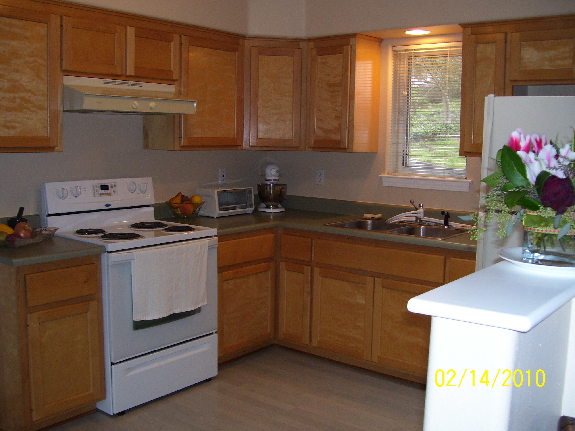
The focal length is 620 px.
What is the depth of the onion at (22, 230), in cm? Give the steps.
Edge pixels: (14, 230), (32, 230)
Physical size ≈ 9.7 cm
Size in pixels = 32 - 14 = 18 px
Distance from the camera = focal length × physical size / size in pixels = 620 × 9.7 / 18 = 334.1 cm
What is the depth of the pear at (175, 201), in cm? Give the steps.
Edge pixels: (169, 203), (181, 193)
Physical size ≈ 10.5 cm
Size in pixels = √((181 - 169)² + (203 - 193)²) = 16 px
Distance from the camera = focal length × physical size / size in pixels = 620 × 10.5 / 16 = 406.9 cm
